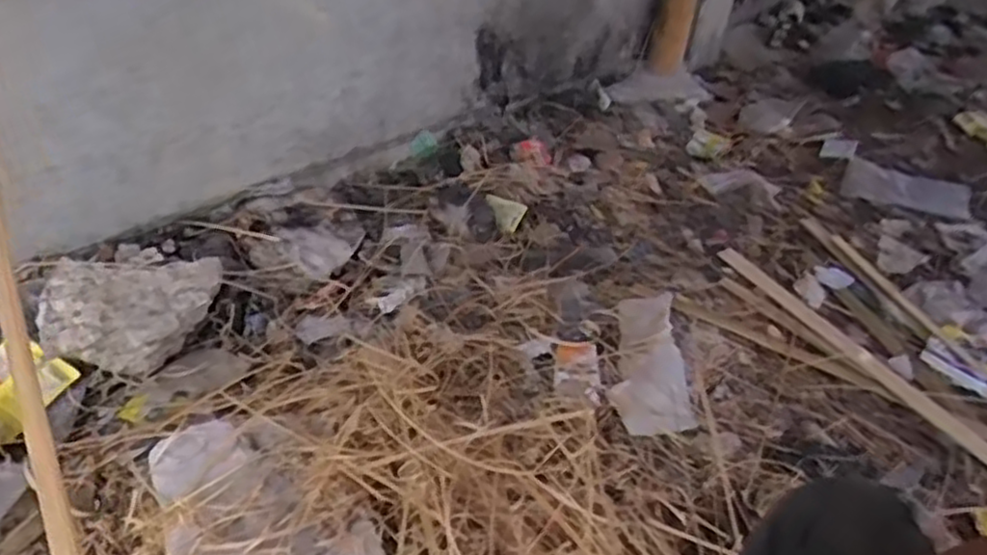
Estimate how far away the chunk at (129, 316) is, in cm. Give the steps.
Opposite edges: (36, 316), (206, 314)
Actual span ~ 23.7 cm
Span in the image = sqrt((206 - 36)**2 + (316 - 314)**2) = 170 px
Focal length ~ 760 px
Depth = focal length * actual span / span in the image = 760 * 23.7 / 170 = 106.0 cm
